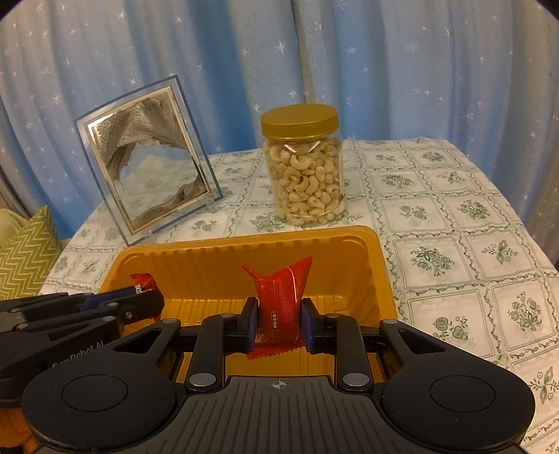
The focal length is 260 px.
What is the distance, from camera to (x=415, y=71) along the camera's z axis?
16.65 inches

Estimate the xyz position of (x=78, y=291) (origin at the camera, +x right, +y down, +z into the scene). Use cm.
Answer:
(-31.6, 7.9, 31.8)

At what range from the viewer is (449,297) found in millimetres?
222

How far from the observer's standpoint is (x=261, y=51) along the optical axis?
16.62 inches

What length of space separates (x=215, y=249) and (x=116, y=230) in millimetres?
307

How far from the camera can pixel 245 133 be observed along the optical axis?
0.607 metres

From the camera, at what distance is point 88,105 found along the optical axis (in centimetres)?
53.2

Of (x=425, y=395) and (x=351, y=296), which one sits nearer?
(x=425, y=395)

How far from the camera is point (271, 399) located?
0.166 feet

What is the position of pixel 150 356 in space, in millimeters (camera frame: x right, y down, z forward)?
(-36, 33, 63)

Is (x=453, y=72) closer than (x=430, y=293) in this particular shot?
No

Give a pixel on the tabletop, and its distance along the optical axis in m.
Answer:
(454, 223), 0.292 m

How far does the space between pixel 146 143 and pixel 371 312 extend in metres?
0.363

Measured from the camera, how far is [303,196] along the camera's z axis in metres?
0.314

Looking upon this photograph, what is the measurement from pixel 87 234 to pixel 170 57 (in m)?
0.439

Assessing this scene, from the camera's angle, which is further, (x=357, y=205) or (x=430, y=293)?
(x=357, y=205)

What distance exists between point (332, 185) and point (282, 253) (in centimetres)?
13.2

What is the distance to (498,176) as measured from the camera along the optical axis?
0.577 m

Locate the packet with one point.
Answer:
(279, 300)
